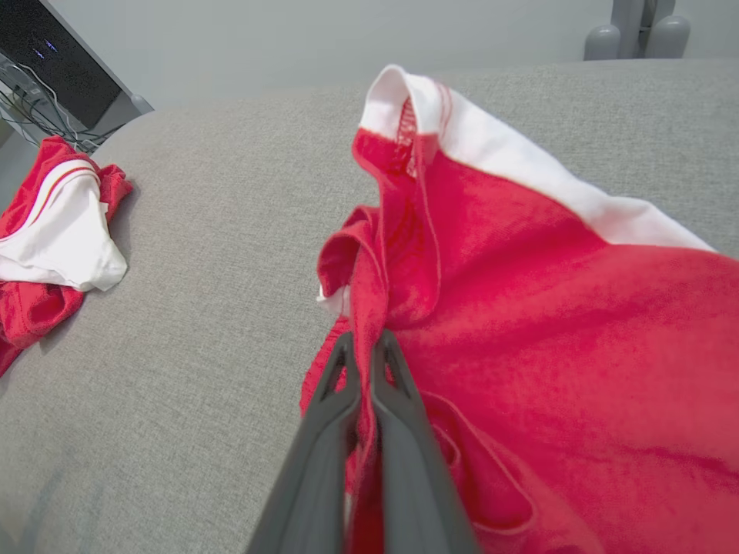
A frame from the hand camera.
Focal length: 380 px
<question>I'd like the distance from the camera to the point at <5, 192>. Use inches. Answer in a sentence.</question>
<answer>The image puts the point at <5, 192> at a depth of 68.0 inches.</answer>
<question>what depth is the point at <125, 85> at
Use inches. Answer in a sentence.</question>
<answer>The point at <125, 85> sits 35.6 inches from the camera.</answer>
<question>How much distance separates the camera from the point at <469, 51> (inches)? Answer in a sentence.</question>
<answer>From the lens, the point at <469, 51> is about 22.4 inches away.</answer>
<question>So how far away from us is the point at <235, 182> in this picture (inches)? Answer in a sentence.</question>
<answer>The z-distance from the camera to the point at <235, 182> is 12.9 inches.</answer>
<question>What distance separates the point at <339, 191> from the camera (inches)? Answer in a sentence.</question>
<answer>The point at <339, 191> has a depth from the camera of 10.7 inches.</answer>
